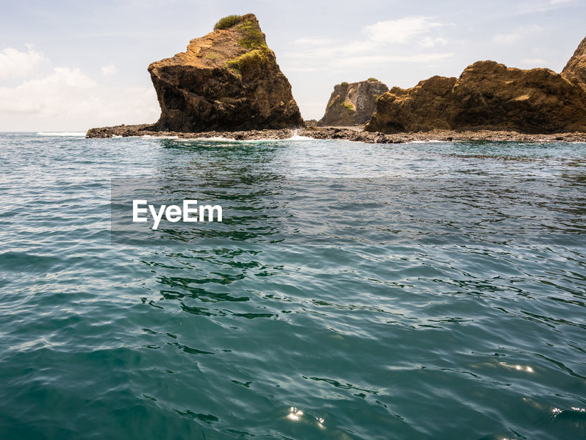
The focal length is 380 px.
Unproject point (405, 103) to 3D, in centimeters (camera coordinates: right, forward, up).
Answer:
(1946, 7034, 2085)

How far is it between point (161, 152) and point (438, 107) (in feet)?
171

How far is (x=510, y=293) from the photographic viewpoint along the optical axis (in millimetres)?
7557

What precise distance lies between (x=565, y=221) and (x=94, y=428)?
46.4 ft

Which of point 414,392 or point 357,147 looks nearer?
point 414,392

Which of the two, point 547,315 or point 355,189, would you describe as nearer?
point 547,315

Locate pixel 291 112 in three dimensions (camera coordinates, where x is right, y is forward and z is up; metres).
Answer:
(-0.74, 75.50, 21.48)

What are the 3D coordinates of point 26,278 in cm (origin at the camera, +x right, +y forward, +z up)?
(-537, 705, -116)

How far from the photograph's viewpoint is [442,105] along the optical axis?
69.0 metres

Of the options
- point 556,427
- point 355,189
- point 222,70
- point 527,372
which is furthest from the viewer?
point 222,70

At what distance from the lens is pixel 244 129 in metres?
69.0

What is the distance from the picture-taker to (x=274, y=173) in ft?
75.4

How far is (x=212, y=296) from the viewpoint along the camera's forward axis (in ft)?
22.5

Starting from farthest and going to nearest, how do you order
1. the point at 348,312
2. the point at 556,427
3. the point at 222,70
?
1. the point at 222,70
2. the point at 348,312
3. the point at 556,427

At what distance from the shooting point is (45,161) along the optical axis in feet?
95.0

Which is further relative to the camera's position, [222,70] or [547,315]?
[222,70]

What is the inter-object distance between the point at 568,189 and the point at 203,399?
2005cm

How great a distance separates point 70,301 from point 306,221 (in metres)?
7.50

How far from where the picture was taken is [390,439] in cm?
392

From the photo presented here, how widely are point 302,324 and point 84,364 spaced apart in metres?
3.13

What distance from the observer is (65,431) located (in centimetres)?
364

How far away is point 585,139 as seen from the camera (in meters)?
52.7

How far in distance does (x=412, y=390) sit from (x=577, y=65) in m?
94.2
